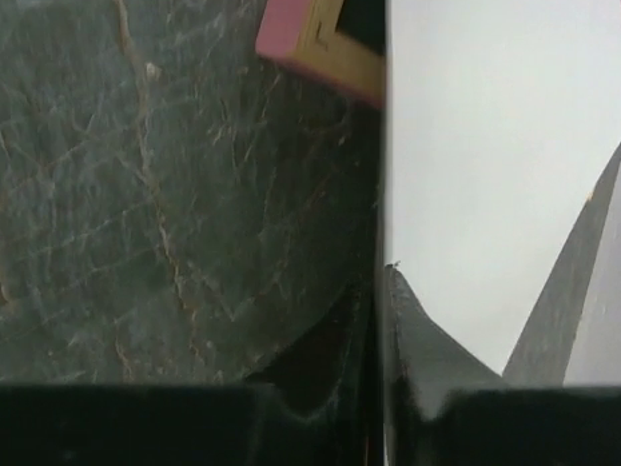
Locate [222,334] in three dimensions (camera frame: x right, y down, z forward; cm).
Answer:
(-3.3, 3.9, 22.7)

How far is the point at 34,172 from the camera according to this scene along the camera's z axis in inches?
6.39

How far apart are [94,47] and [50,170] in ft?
0.116

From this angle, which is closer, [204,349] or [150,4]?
[150,4]

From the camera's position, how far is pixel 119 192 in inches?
7.12

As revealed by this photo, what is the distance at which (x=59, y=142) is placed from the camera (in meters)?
0.164

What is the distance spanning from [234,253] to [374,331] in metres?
0.124

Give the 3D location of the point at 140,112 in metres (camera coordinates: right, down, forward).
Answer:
(-0.050, -0.036, 0.177)

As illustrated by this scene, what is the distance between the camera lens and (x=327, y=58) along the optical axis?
0.640ft

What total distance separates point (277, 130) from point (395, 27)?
0.060 m

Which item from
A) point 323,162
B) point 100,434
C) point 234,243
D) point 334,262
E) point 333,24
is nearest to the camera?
point 100,434

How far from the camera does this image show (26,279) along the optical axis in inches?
6.67

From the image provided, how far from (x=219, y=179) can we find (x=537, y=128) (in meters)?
0.224

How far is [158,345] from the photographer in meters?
0.208

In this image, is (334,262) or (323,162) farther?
(334,262)

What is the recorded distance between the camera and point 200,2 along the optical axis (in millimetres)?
180

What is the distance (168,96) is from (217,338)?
0.306 feet

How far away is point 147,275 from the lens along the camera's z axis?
7.73 inches

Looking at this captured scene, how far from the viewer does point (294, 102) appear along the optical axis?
0.714 ft

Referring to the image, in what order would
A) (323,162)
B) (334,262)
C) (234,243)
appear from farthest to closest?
(334,262)
(323,162)
(234,243)

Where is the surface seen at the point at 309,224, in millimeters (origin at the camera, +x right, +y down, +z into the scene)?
(0, -3, 243)

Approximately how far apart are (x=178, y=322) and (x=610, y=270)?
0.506 metres
